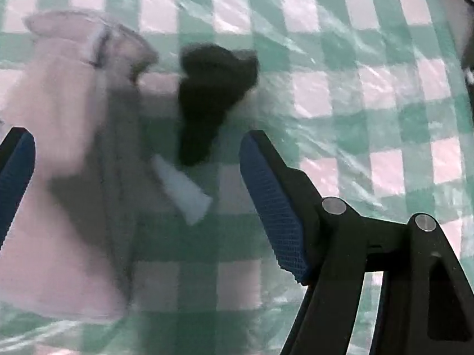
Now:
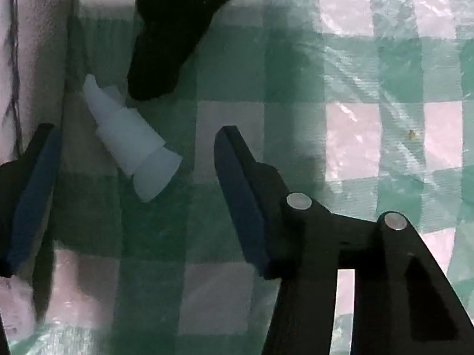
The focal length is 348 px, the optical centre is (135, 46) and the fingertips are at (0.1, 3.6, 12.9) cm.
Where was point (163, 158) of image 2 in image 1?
[201, 199]
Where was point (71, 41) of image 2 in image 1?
[138, 130]
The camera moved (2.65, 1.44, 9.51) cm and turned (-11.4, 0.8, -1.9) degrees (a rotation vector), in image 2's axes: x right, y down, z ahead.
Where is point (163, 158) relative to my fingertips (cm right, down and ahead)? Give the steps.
Match in image 1: (201, 199)
Lens distortion: too large to triangulate
Estimated depth ≈ 12.9 cm
Right of the camera ≈ 1.1 cm
Down from the camera ≈ 4.3 cm
From the fingertips = (right, down, depth) - fingertips = (1.1, 4.3, 12.9) - (0.1, 3.6, 12.9) = (1.0, 0.7, 0.0) cm
Would the fingertips close on that exact spot? yes
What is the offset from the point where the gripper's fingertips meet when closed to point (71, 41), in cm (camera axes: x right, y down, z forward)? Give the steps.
Match in image 1: (138, 130)
Lens distortion: small
Corrected for the turn = (138, 130) rotated by (11.4, -0.8, 1.9) degrees = (132, 59)
Parallax in x = 132 - 71 = 61 px
Pixels from centre = 132 - 135 = -3 px
Depth = (focal length · move right - pixels from centre · move ahead) / parallax = (348 · 2.65 - (-3) · 9.51) / 61 = (922.2 - (-28.53)) / 61 = 950.73 / 61 = 15.6 cm
Right of the camera = (x - centre x) · depth / focal length = (71 - 135) · 15.6 / 348 = -2.9 cm
Down from the camera = (y - centre y) · depth / focal length = (41 - 46) · 15.6 / 348 = -0.2 cm
From the fingertips = (right, down, depth) - fingertips = (-2.9, -0.2, 15.6) - (0.1, 3.6, 12.9) = (-3.0, -3.8, 2.7) cm
Would the fingertips close on that exact spot? no
